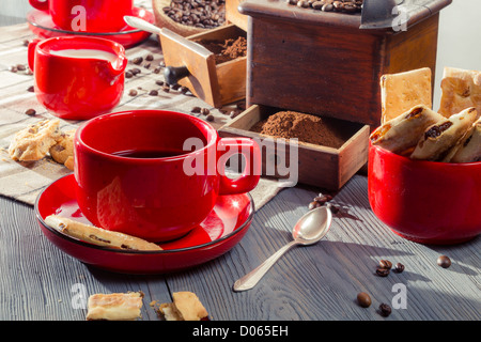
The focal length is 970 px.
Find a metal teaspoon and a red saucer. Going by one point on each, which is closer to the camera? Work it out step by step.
Metal teaspoon: pixel (299, 235), depth ≈ 66.5 cm
Red saucer: pixel (149, 262), depth ≈ 59.0 cm
Comparison: 59.0 < 66.5
Answer: red saucer
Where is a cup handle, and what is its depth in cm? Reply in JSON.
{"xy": [249, 167], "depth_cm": 63.7}
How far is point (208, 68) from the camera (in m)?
0.87
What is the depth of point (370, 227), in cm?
68.5
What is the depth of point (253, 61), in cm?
81.0
